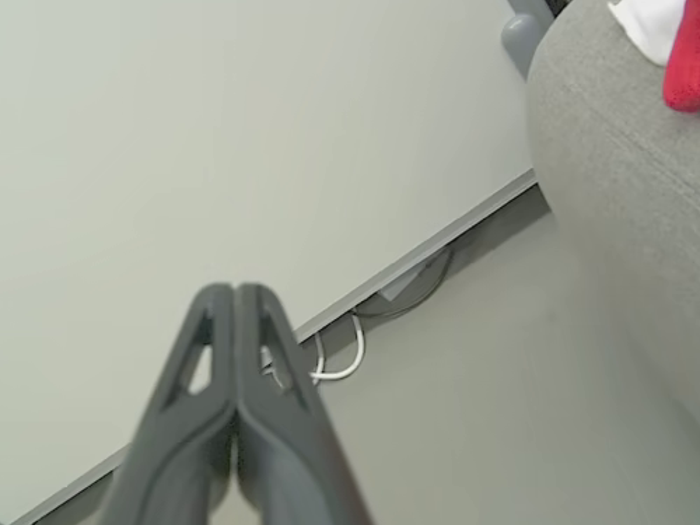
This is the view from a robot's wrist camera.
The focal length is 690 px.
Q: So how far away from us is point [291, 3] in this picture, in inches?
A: I'd estimate 26.2 inches.
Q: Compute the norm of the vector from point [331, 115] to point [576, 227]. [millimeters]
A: 346 millimeters
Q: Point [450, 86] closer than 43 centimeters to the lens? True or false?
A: False.
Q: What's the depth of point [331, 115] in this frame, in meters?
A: I'd estimate 0.730 meters.
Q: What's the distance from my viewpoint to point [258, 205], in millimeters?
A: Its depth is about 764 millimeters.
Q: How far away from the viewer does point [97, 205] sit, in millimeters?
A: About 723 millimeters from the camera.
